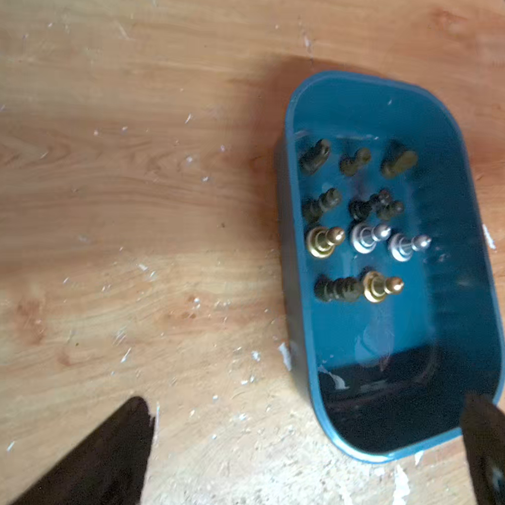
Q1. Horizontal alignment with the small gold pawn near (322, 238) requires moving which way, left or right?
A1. Right, I think.

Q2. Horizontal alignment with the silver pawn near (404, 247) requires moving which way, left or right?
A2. Right, I think.

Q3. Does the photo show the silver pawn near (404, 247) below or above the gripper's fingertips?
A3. The silver pawn near (404, 247) appears above the gripper's fingertips in the photo.

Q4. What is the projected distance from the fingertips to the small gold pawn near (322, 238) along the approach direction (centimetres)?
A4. That'd be 17.7 cm.

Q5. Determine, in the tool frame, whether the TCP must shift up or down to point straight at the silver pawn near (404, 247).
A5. In gripper coordinates, pointing straight at the silver pawn near (404, 247) requires the gripper to move down.

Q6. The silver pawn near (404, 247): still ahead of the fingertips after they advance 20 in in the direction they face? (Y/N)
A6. N

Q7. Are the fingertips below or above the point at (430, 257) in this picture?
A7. The fingertips appear below the point at (430, 257) in the picture.

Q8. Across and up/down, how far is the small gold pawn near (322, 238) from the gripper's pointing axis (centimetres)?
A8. Move the gripper 1.7 cm to the right and 4.8 cm down.

